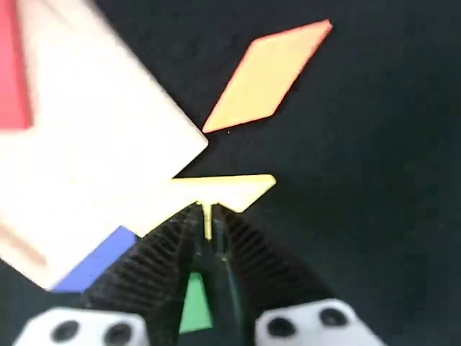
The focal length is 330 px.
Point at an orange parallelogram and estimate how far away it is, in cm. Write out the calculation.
Pixel: (266, 72)
Edge pixels: (241, 59), (287, 91)
Span in pixels = sqrt((287 - 241)^2 + (91 - 59)^2) = 56 px
Physical span: about 2.8 cm
Distance from the camera = focal length * physical span / span in pixels = 330 * 2.8 / 56 = 16.5 cm
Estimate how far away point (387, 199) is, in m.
0.194
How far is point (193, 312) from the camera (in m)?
0.195
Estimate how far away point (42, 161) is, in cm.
16.4
